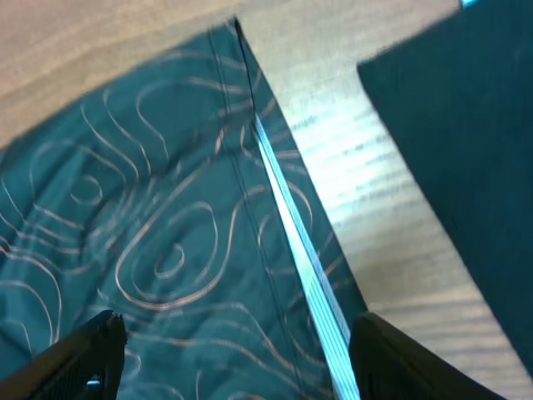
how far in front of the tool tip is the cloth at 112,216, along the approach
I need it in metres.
about 0.162 metres
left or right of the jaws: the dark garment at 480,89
right
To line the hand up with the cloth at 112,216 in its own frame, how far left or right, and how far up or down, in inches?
left: 3.6 inches / down: 2.0 inches
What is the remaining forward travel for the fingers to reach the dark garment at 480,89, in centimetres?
about 13.1 centimetres
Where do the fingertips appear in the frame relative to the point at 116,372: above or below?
above
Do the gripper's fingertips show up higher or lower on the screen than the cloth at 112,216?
lower
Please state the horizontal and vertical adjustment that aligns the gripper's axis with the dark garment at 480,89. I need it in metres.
right: 0.132 metres / up: 0.044 metres
